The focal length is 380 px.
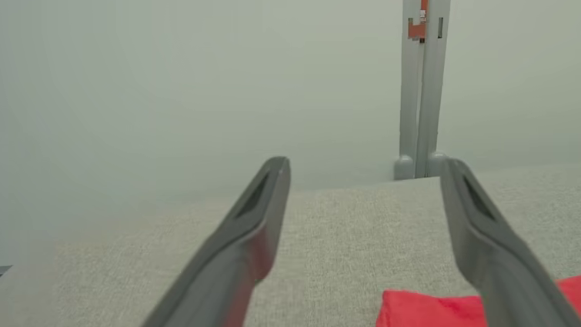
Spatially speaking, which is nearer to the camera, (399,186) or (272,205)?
(272,205)

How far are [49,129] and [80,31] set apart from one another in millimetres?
189

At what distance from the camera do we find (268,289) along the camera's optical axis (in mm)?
306

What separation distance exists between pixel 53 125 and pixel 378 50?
1.889 ft

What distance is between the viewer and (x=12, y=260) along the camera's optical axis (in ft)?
2.812

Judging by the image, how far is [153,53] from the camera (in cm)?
64.2

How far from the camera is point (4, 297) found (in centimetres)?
36.7

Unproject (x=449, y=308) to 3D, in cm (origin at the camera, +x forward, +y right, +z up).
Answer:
(25.3, 11.2, -10.3)

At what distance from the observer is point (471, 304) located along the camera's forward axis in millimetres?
251

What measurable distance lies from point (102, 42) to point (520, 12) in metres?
0.695

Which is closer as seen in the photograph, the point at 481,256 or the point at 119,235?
the point at 481,256

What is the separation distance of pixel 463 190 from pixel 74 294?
354 millimetres

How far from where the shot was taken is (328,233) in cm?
35.5

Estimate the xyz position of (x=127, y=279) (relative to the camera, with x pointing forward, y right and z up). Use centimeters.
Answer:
(34.7, -13.7, -9.9)

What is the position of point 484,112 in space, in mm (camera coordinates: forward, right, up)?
(675, 376, 99)

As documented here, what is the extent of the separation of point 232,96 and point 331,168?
23.2 centimetres

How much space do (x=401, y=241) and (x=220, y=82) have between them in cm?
45.1

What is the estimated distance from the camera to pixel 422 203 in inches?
14.76

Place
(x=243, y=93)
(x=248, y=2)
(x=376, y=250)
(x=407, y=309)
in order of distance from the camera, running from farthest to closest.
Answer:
1. (x=243, y=93)
2. (x=248, y=2)
3. (x=376, y=250)
4. (x=407, y=309)

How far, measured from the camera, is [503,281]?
66 millimetres

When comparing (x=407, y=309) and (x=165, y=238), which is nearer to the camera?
(x=407, y=309)

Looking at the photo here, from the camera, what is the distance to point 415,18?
23.59 inches

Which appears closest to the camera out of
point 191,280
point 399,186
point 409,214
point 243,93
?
point 191,280
